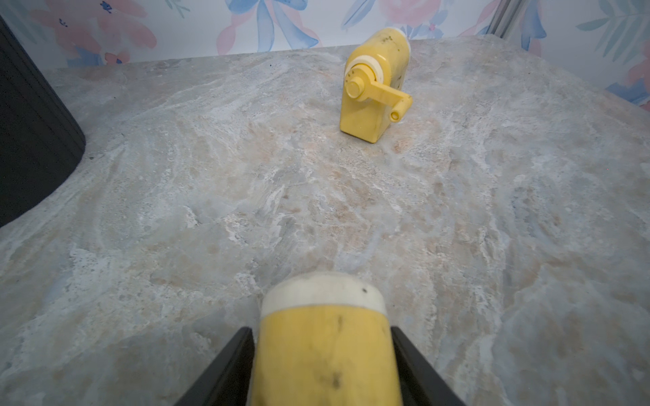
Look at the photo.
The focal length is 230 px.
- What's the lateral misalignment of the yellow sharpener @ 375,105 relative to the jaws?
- 54 millimeters to the right, more or less.
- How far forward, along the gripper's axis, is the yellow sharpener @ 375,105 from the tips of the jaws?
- 174 millimeters forward.
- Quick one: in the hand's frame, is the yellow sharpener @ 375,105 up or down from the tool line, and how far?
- Target offset 71 millimeters up.
